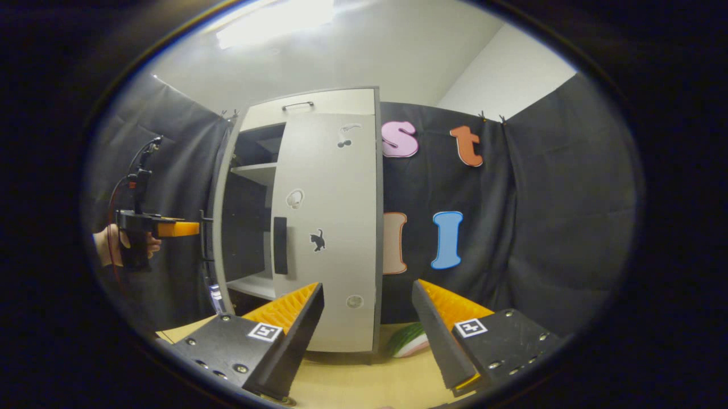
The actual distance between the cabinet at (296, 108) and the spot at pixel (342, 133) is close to 22.4 cm.
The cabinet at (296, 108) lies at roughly 49.3 cm from the camera.
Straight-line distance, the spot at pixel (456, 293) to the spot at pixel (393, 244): 46.2 cm.
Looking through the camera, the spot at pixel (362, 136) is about 45.5 cm away.
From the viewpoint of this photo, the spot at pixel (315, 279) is 39.9 cm away.
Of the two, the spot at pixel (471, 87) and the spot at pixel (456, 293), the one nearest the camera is the spot at pixel (456, 293).
